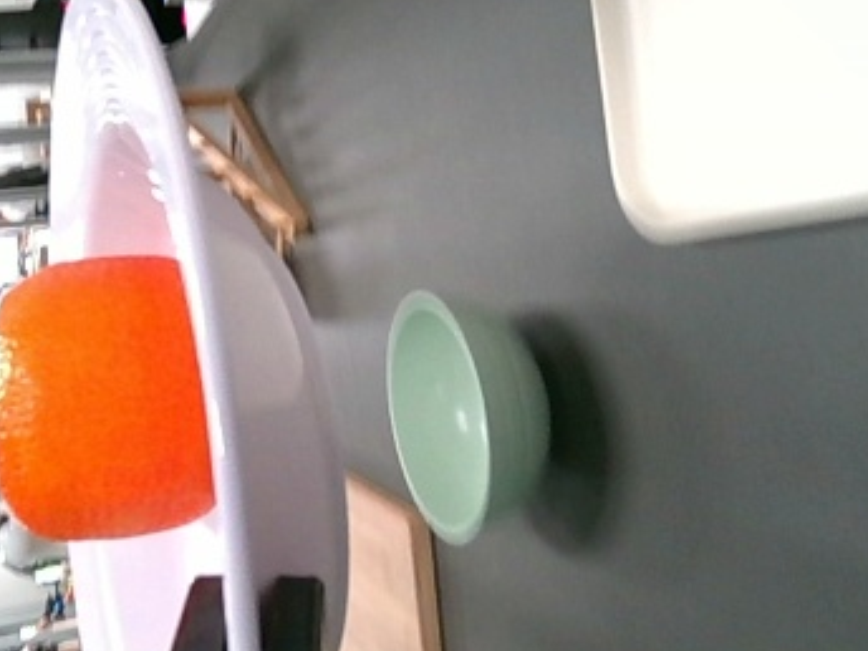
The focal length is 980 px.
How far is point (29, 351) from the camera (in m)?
0.199
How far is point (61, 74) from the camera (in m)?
0.241
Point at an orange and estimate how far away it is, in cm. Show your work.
Position in the image: (99, 432)
Endpoints: (80, 263), (108, 536)
Size in pixels = √((108 - 80)² + (536 - 263)²) = 274 px
Physical size ≈ 5.9 cm
Depth = focal length × physical size / size in pixels = 980 × 5.9 / 274 = 21.1 cm
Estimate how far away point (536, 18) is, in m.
0.501
